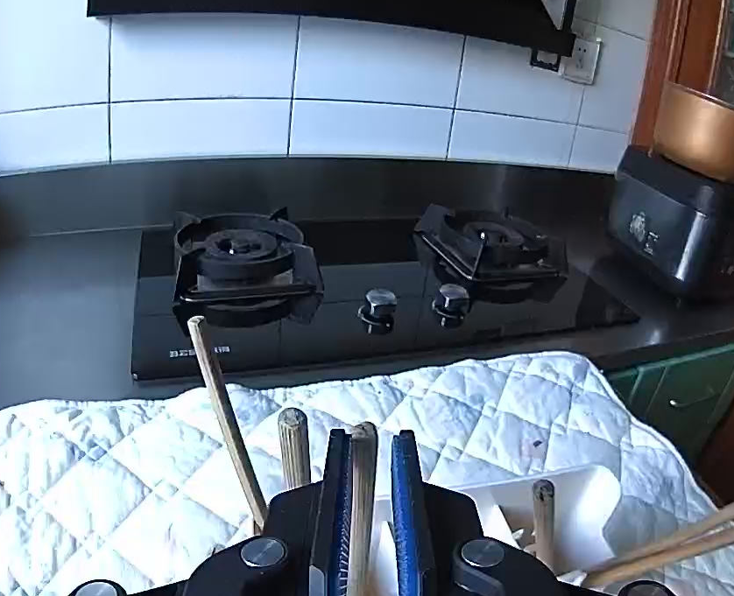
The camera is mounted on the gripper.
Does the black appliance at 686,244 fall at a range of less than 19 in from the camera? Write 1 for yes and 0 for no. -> 0
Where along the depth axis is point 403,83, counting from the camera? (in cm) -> 96.6 cm
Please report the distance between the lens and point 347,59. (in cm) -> 91.0 cm
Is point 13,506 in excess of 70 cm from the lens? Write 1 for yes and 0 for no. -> 0
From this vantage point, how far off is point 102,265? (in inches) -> 30.0 in
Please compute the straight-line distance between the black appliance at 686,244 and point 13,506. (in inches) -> 39.4 in
